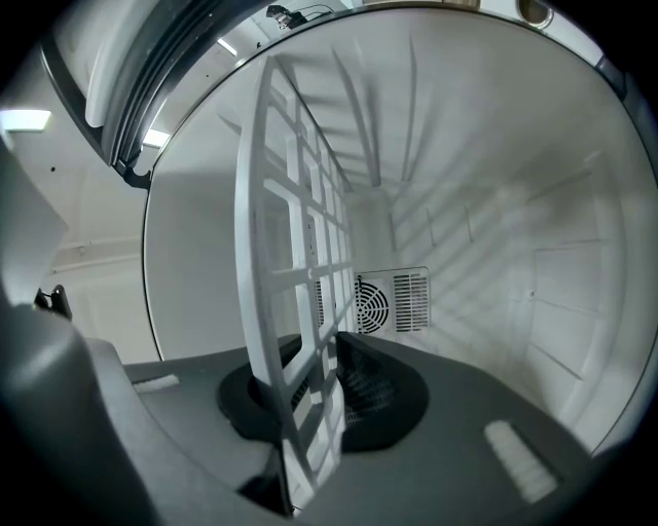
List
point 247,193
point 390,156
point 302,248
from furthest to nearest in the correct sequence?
point 390,156 → point 302,248 → point 247,193

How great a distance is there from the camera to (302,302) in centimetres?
7.7

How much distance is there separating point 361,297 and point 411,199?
0.17 meters

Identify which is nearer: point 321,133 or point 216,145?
point 216,145

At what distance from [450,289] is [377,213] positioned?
0.526ft

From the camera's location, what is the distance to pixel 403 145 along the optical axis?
122mm

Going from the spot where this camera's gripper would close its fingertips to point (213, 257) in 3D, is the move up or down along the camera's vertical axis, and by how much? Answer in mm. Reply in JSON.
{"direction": "up", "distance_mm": 57}

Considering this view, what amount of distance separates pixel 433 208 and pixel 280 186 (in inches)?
8.97

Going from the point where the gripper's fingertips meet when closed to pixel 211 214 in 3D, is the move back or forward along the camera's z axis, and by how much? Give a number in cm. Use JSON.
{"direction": "forward", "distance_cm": 5.3}

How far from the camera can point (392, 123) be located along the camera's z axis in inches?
3.79

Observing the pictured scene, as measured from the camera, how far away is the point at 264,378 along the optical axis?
0.141ft

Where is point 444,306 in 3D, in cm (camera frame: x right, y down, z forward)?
(17.6, 7.0, 19.9)

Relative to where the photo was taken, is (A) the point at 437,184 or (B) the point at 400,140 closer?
(B) the point at 400,140

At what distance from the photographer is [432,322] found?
205mm

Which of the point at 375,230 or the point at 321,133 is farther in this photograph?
the point at 375,230

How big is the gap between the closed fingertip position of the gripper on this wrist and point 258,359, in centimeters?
6.8

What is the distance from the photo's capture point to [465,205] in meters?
0.18

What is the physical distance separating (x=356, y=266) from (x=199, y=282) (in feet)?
0.67

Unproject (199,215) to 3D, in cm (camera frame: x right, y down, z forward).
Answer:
(-15.2, -5.4, 15.0)

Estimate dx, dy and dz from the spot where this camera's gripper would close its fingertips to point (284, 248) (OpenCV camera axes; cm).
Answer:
(-7.3, -7.6, 17.0)

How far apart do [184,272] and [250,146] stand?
0.550 feet

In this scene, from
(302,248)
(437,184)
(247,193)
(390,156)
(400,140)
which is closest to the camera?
(247,193)

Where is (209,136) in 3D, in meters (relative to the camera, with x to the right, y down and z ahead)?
(-0.094, -0.098, 0.084)

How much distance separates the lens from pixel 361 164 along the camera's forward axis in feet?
0.52

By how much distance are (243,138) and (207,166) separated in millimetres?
124

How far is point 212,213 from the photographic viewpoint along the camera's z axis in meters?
0.16

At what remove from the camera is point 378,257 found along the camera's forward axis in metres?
0.23
